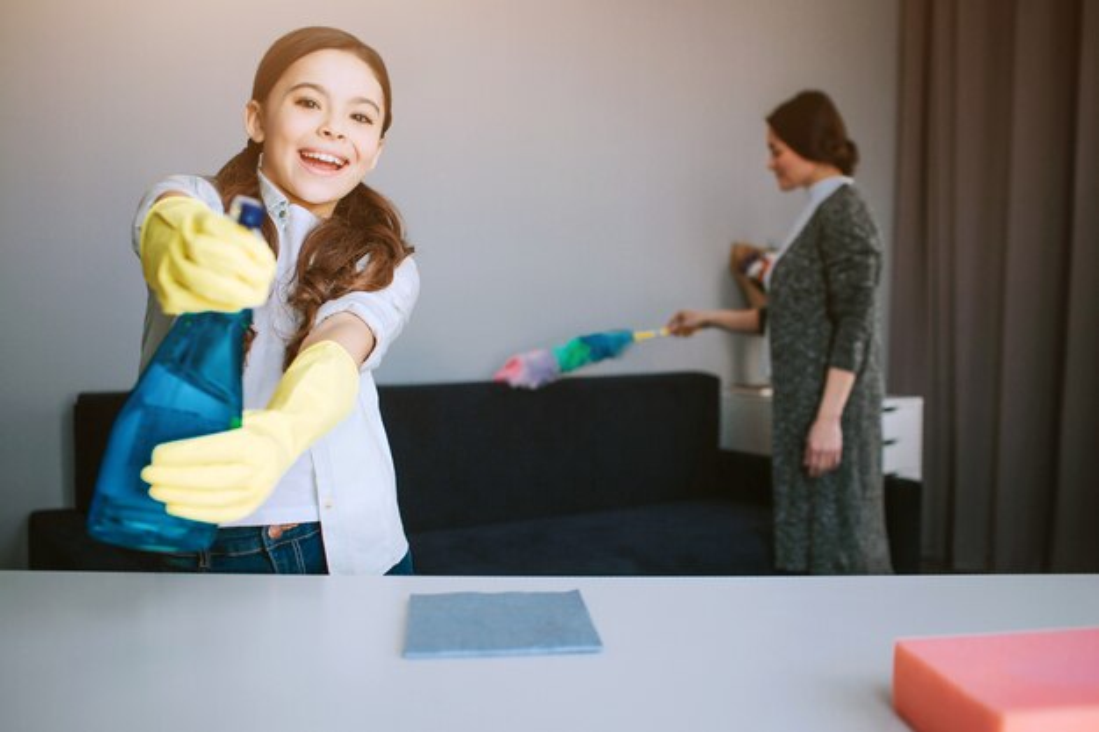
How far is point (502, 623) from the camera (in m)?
0.878
